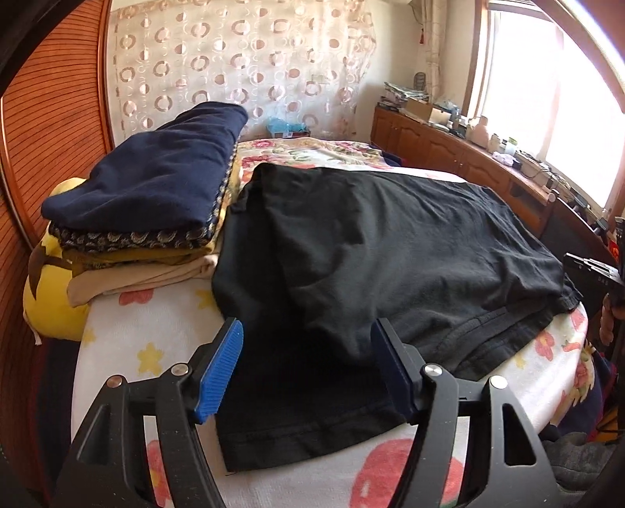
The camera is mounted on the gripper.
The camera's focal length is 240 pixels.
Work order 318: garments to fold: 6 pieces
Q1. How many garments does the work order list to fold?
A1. 6 pieces

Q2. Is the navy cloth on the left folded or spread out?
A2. Folded, on a stack

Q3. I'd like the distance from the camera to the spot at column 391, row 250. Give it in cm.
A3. about 22 cm

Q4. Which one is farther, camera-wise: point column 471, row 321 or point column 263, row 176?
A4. point column 263, row 176

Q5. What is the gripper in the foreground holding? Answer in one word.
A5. Nothing

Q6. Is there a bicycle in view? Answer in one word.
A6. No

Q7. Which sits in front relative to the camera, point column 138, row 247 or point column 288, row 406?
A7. point column 288, row 406

